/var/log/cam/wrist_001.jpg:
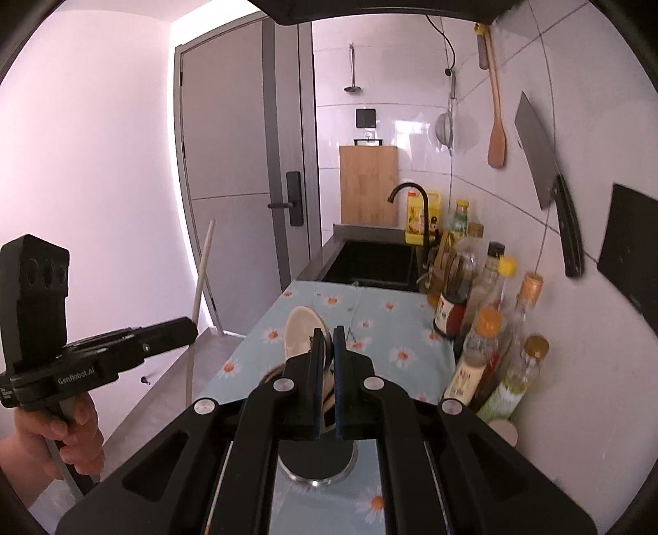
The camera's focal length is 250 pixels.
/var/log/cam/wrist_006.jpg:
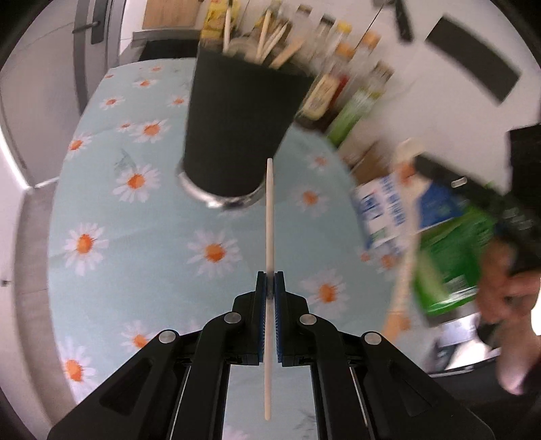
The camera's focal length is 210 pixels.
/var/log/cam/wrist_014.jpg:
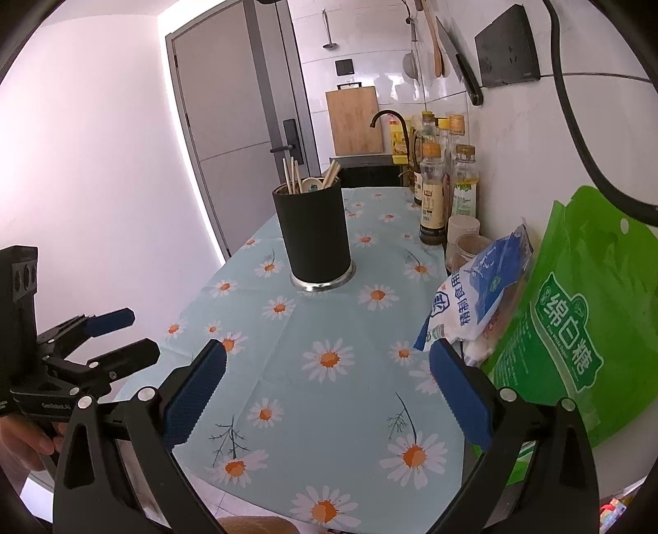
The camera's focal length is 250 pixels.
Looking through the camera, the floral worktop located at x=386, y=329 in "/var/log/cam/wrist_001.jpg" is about 56.8 centimeters away.
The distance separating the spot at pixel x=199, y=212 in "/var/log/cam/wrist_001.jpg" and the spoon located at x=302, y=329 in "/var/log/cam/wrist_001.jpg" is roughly 155.4 centimeters.
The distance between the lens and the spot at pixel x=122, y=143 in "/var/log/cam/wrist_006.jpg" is 22.8 centimeters.
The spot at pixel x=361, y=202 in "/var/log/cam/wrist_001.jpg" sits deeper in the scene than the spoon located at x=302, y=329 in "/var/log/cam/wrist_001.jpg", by 95.8 centimeters.
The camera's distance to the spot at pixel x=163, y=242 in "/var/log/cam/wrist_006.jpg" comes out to 19.1 centimeters.
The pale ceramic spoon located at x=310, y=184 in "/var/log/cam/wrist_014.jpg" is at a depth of 42.0 centimeters.
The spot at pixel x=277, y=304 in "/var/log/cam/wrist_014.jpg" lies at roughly 40.7 centimeters from the camera.
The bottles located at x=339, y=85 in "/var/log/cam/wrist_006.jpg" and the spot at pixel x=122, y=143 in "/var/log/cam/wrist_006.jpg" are 38.4 centimeters apart.
